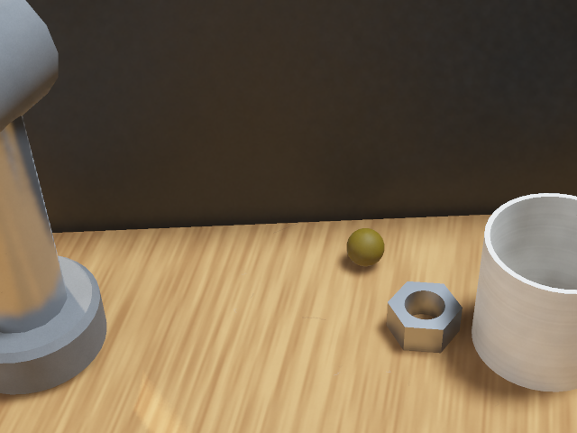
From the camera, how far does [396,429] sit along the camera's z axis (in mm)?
528

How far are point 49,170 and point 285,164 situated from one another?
155 mm

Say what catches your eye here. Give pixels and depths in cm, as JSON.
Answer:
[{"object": "ball", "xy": [365, 247], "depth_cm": 61.2}]

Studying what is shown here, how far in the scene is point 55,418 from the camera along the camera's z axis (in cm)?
54.2

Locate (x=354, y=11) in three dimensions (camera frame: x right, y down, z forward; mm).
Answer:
(39, -120, 561)

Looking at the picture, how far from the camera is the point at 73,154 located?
0.62m

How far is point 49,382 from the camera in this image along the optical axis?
55.0 centimetres

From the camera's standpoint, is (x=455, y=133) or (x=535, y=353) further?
(x=455, y=133)

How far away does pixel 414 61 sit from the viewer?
0.58m

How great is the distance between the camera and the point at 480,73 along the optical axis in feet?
1.94

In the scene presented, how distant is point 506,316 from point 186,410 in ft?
0.61

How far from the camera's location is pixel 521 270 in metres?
0.59

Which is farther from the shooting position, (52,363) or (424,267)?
(424,267)

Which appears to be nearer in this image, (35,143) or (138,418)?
(138,418)

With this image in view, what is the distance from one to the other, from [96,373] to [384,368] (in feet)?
0.56

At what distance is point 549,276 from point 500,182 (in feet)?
0.27

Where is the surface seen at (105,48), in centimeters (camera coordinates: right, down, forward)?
(-10.9, -10.0, 57.2)

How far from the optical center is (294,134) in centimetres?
61.7
